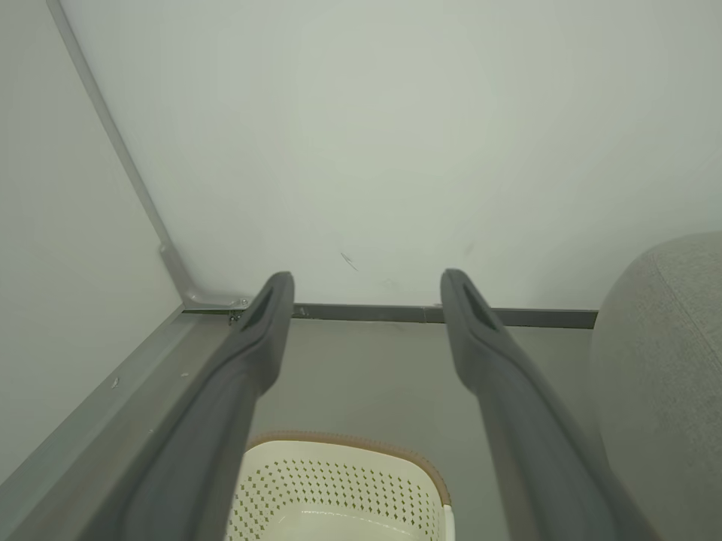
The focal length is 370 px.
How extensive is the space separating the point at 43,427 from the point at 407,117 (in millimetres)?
949

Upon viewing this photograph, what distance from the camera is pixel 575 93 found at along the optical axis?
0.611 m

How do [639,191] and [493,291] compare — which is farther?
[493,291]

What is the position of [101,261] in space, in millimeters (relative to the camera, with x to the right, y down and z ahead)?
(-618, -22, 853)

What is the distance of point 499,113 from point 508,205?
170 millimetres

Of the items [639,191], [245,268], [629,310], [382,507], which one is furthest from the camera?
[245,268]

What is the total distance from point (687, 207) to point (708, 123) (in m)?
0.140

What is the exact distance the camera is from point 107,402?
0.833 meters

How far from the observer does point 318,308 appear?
3.328ft

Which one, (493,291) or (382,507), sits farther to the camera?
(493,291)

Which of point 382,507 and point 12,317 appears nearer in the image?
point 382,507

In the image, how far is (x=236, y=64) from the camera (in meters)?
0.730

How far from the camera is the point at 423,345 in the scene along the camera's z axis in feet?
2.890

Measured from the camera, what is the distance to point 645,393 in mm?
365

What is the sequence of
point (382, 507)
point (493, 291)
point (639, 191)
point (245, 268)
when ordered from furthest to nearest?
point (245, 268) → point (493, 291) → point (639, 191) → point (382, 507)

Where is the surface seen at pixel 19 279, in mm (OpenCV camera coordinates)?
(-674, 17, 688)

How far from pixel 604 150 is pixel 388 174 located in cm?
37.3

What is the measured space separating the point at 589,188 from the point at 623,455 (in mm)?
471

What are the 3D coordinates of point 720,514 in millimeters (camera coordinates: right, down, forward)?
(254, 172, 244)

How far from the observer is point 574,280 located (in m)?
0.782

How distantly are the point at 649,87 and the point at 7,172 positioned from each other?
1.128m

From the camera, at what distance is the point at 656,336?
0.373 metres

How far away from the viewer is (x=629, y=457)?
0.376m
